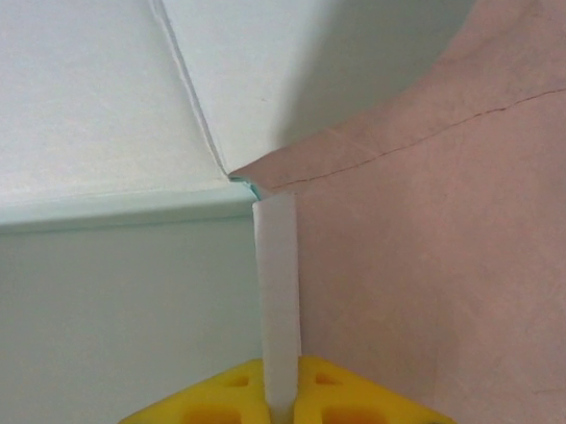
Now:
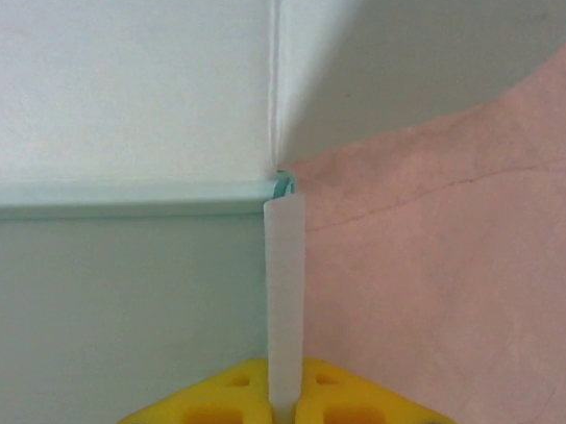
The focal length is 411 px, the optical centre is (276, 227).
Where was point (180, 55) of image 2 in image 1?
[183, 17]
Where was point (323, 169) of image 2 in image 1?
[329, 113]
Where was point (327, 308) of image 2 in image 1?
[340, 257]
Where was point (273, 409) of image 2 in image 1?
on the gripper
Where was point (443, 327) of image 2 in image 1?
[471, 276]
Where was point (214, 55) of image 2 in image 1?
[213, 11]
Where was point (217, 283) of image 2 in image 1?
[231, 235]
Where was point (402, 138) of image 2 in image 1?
[416, 70]
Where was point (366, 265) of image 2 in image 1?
[380, 211]
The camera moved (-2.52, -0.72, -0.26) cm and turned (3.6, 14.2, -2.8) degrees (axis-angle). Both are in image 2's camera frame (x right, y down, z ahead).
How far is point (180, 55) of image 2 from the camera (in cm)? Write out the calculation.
In image 1: (183, 17)
Lens distortion: small
With the camera's turn undone = (183, 17) rotated by (-3.6, -14.2, 2.8) degrees = (83, 25)
Parallax in x = 83 - 180 = -97 px
Pixels from centre = 83 - 276 = -193 px
Depth = (focal length * move right - pixels from centre * move ahead) / parallax = (411 * (-2.52) - (-193) * (-0.26)) / (-97) = (-1035.72 - 50.18) / (-97) = -1085.9 / (-97) = 11.2 cm
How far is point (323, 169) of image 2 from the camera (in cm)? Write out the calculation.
In image 1: (329, 113)
Lens distortion: small
With the camera's turn undone = (329, 113) rotated by (-3.6, -14.2, 2.8) degrees = (231, 141)
Parallax in x = 231 - 323 = -92 px
Pixels from centre = 231 - 276 = -45 px
Depth = (focal length * move right - pixels from centre * move ahead) / parallax = (411 * (-2.52) - (-45) * (-0.26)) / (-92) = (-1035.72 - 11.7) / (-92) = -1047.42 / (-92) = 11.4 cm
